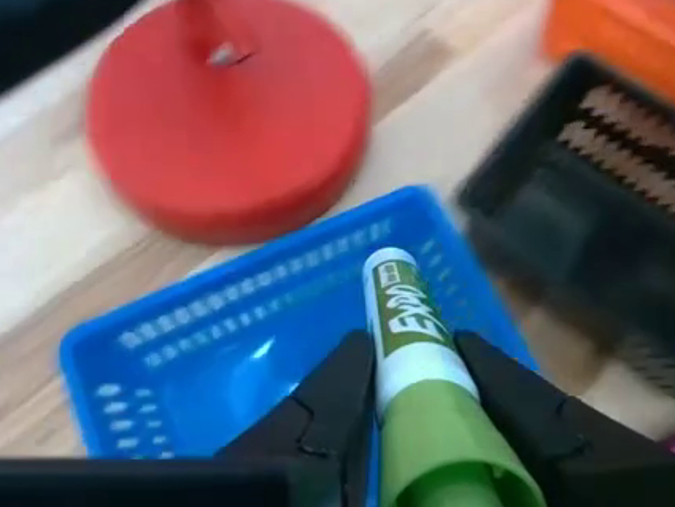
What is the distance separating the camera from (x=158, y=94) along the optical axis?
0.260 metres

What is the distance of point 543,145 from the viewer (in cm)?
28.0

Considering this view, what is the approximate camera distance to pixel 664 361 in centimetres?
19.5

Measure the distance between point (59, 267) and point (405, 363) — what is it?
0.225 m

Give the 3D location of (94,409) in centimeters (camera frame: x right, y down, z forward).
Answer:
(-8.2, 5.3, 17.8)

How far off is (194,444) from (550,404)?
0.187m

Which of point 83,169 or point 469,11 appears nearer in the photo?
point 83,169

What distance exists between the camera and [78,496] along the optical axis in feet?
0.119

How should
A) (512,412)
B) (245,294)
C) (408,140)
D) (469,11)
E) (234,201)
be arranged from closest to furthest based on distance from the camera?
(512,412)
(245,294)
(234,201)
(408,140)
(469,11)

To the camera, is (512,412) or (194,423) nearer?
(512,412)

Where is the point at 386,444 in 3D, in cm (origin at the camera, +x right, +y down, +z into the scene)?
(0.7, 2.5, 6.7)

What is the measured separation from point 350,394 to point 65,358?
14.3cm

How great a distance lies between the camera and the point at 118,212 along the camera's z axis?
266 millimetres

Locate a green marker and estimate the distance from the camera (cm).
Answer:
[413, 358], 8.2 cm

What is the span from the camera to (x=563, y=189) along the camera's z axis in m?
0.274

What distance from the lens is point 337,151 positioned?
252 millimetres

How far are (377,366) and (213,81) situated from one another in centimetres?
21.4

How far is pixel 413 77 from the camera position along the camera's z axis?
30.2cm
